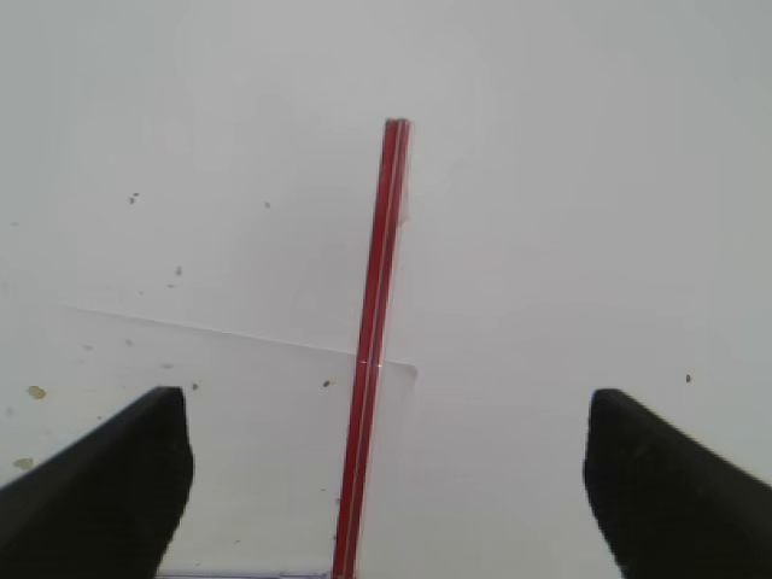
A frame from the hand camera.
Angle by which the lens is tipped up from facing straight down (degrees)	14 deg
